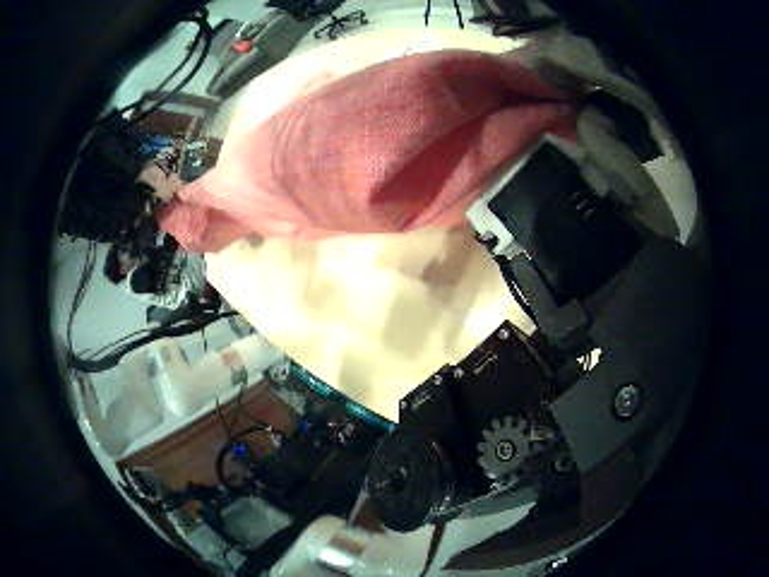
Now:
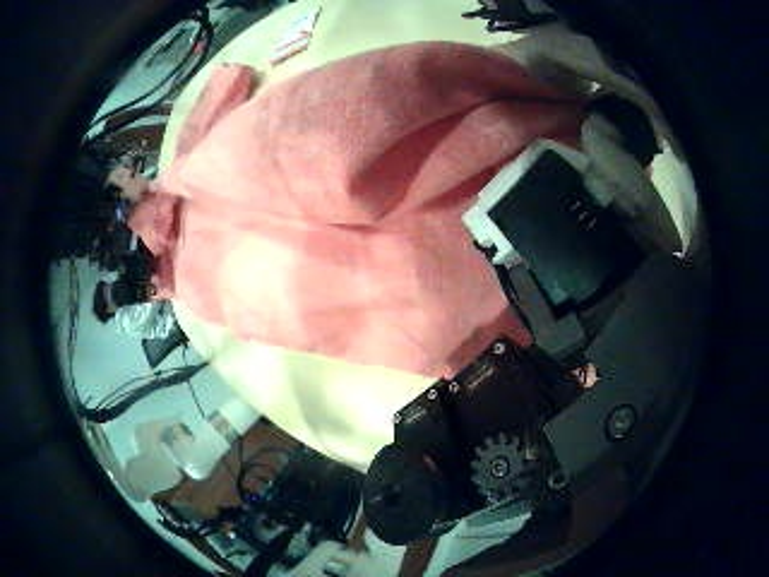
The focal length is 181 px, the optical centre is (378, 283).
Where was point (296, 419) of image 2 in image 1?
[335, 325]
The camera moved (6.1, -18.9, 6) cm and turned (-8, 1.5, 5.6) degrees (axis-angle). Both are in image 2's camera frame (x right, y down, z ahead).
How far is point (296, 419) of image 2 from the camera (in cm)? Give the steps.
Same point in image 1: (335, 325)
Lens distortion: too large to triangulate
Depth ≈ 23.8 cm
